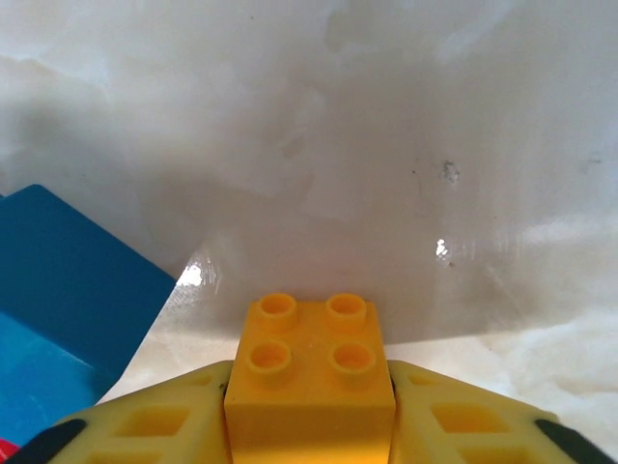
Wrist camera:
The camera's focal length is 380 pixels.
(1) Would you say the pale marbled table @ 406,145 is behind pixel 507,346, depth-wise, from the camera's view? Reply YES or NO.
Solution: NO.
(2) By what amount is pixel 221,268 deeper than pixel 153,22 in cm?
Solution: 2.4 centimetres.
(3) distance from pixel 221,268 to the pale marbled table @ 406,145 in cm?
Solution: 5.2 centimetres.
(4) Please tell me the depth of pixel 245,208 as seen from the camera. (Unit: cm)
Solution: 8.6 centimetres.
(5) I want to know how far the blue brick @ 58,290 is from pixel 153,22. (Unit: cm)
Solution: 5.3 centimetres.
